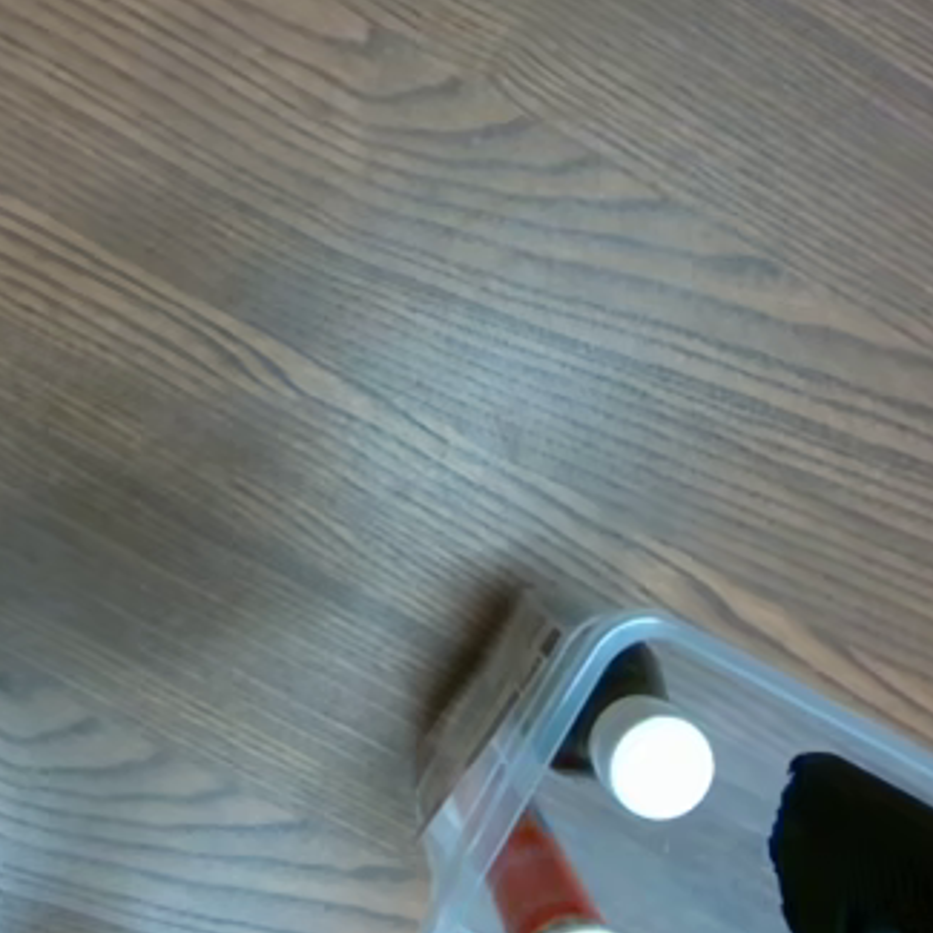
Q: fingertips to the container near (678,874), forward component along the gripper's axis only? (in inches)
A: 7.8 inches
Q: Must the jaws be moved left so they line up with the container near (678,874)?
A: no
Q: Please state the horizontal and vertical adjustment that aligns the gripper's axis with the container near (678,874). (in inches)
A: 5.7 inches right / 9.9 inches down
